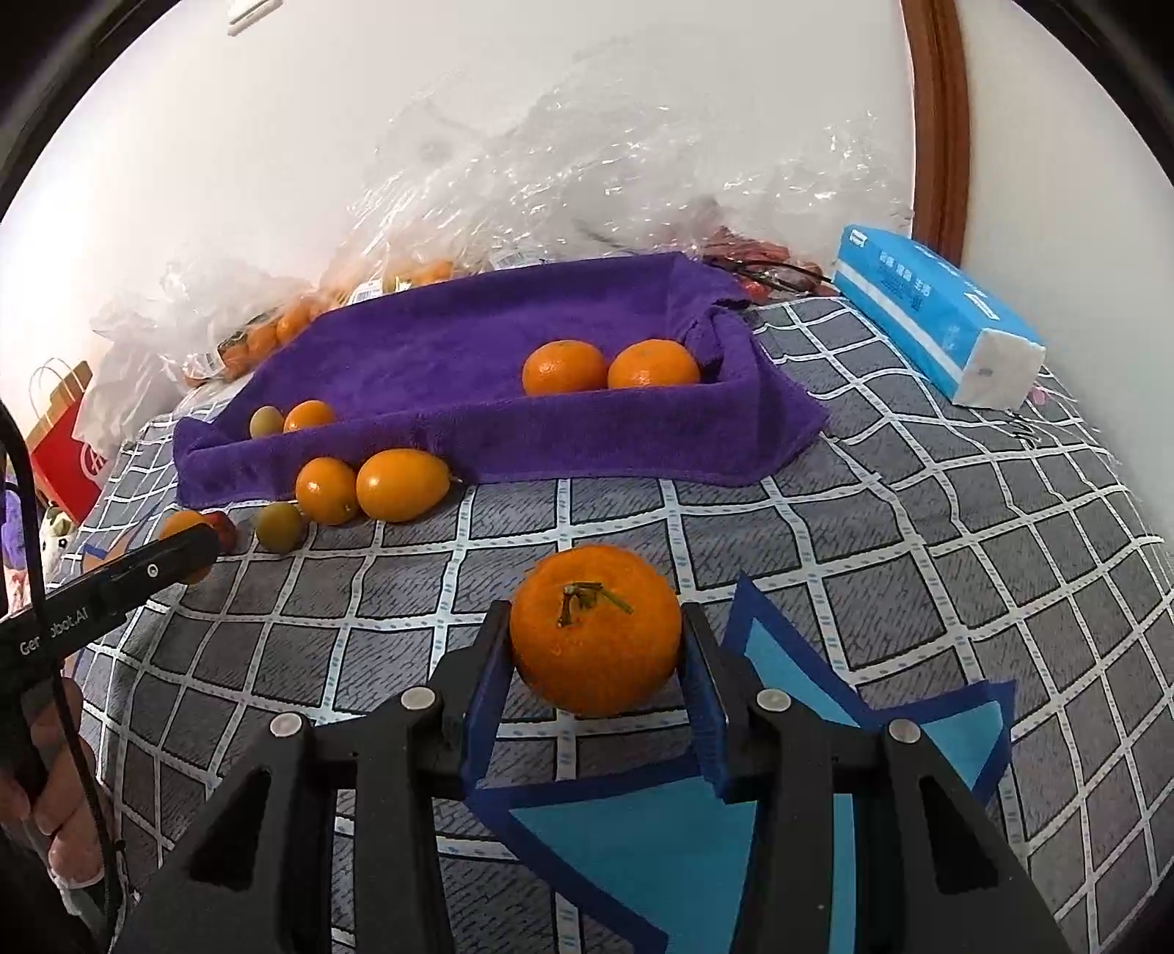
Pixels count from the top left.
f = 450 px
**Question:** To stack the blue tissue pack on top of the tangerine seen at (596,632), which way across the picture must the blue tissue pack be moved, left or right?
A) left
B) right
**Answer:** A

**Question:** If an ultrasonic sensor beside the lens pinged both, which echo would return first: the blue tissue pack or the tangerine seen at (596,632)?
A) the tangerine
B) the blue tissue pack
**Answer:** A

**Question:** If the image is given a quarter turn clockwise, would the tangerine seen at (596,632) end up below or above the blue tissue pack?
A) below
B) above
**Answer:** B

**Question:** For which would a laser rangefinder at the camera measure a shorter light flight time: the tangerine seen at (596,632) or the blue tissue pack?
A) the tangerine
B) the blue tissue pack
**Answer:** A

**Question:** A scanner reads this picture one horizontal line at a time, beginning with the bottom line. Which of the tangerine seen at (596,632) or the blue tissue pack does it reach first?
A) the tangerine
B) the blue tissue pack
**Answer:** A

